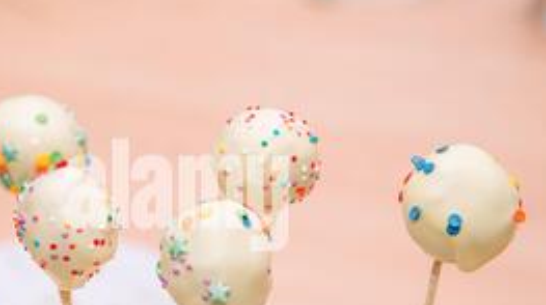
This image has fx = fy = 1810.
the white cake pop @ <461, 206> span across ... 38 millimeters
